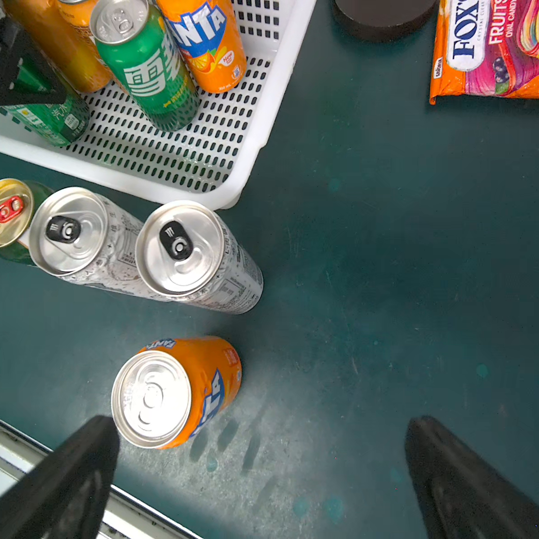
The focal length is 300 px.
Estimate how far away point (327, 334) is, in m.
0.30
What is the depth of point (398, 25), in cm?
33.6
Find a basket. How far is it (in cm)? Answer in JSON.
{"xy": [194, 163], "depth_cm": 35.4}
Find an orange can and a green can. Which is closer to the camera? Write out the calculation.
Orange can: at (179, 380), depth: about 19.1 cm
Green can: at (140, 55), depth: about 26.4 cm
Depths: 19.1 < 26.4
Answer: orange can
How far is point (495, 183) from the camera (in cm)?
30.4
